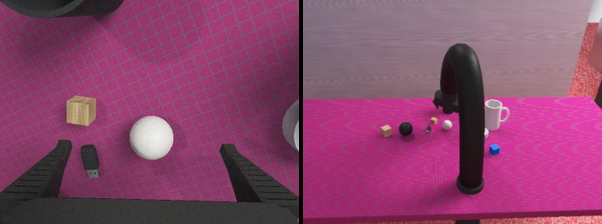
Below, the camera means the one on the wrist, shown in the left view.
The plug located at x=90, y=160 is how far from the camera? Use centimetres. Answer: 22.1 centimetres
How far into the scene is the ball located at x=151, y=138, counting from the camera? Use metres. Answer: 0.175 metres
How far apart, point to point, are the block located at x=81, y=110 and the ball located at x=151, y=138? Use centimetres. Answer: 7.1 centimetres
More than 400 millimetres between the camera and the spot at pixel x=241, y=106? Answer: nope
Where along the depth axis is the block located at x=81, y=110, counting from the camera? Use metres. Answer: 0.190 metres
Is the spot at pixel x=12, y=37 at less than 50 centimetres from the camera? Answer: yep
